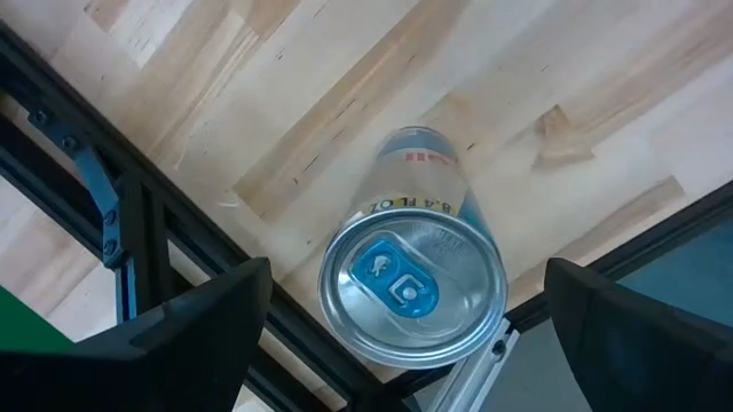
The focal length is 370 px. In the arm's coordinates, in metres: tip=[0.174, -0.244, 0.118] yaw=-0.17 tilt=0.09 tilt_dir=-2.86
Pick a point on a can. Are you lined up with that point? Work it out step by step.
Can: pixel (414, 278)
Going straight down, the gripper lands at: (404, 274)
Error right in the image: about 0.003 m
Error up in the image: about 0.007 m
Image right, in the arm's axes = (cos(yaw), sin(yaw)) = (cos(-0.17), sin(-0.17)) = (0.986, -0.169)
Image up, in the arm's axes = (-sin(yaw), cos(yaw)) = (0.169, 0.986)
Move = error right * image right + error up * image up = 0.003 * (0.986, -0.169) + 0.007 * (0.169, 0.986) = (0.004, 0.006) m
Goal = tip + move = (0.174, -0.244) + (0.004, 0.006) = (0.178, -0.238) m
Length of the move = sqrt(0.004^2 + 0.006^2) = 0.007 m
Lined up (within 0.02 m)? 0.007 < 0.02, so yes
